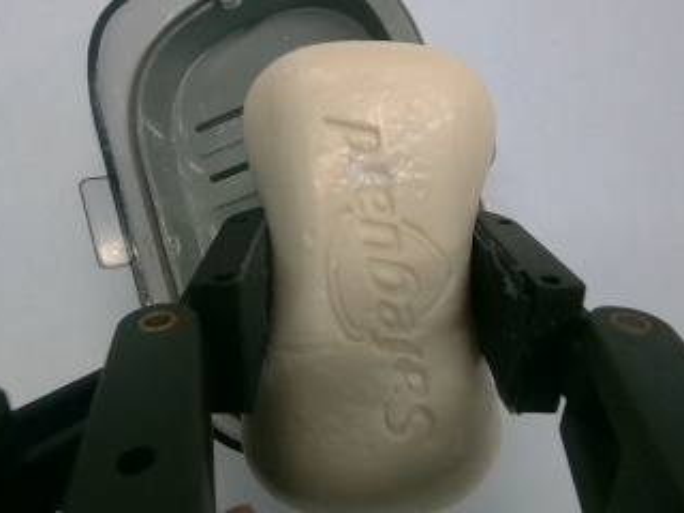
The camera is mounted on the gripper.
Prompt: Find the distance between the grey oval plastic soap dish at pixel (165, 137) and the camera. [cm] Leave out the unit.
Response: 13.4

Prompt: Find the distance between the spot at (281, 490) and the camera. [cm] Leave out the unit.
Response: 8.1

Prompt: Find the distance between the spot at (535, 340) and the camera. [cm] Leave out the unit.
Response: 7.3

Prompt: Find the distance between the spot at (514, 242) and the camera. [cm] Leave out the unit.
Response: 8.5

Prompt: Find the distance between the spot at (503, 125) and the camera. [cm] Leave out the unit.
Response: 17.0

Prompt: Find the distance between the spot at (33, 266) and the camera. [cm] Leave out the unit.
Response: 15.1

